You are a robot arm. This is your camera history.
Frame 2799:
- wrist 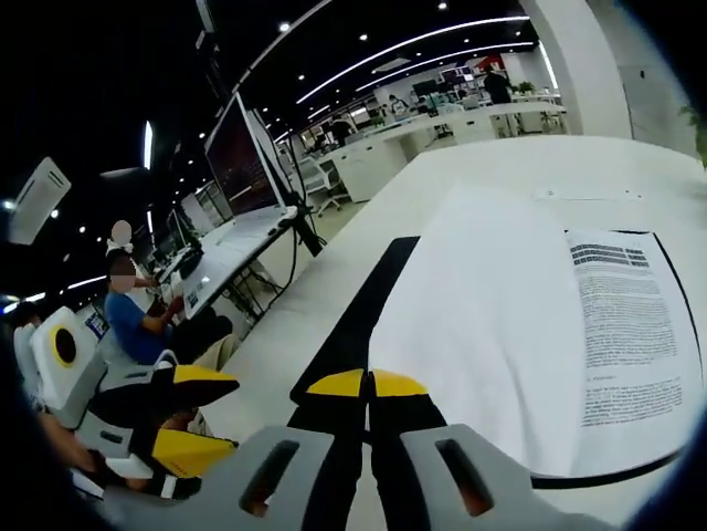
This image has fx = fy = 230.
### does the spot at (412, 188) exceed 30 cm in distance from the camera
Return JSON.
{"result": true}

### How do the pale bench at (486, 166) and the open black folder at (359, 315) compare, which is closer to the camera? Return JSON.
{"result": "open black folder"}

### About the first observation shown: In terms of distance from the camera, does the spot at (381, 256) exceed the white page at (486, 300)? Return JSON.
{"result": true}

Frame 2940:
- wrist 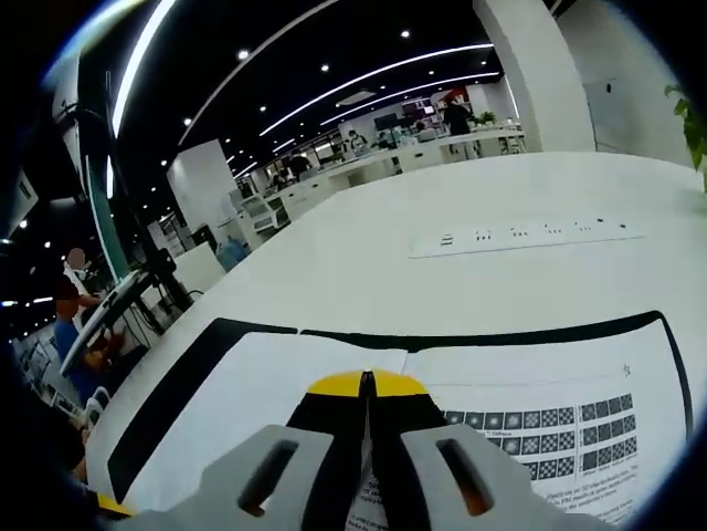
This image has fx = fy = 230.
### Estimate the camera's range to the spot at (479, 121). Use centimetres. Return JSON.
{"result_cm": 380.9}

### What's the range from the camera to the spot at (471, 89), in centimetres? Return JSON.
{"result_cm": 422.5}

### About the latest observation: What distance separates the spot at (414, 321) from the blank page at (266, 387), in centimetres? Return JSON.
{"result_cm": 12.0}

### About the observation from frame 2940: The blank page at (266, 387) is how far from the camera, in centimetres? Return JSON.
{"result_cm": 14.6}

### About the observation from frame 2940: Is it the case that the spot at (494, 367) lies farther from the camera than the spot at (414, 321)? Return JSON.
{"result": false}

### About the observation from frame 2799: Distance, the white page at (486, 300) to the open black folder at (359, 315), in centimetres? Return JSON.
{"result_cm": 16.3}

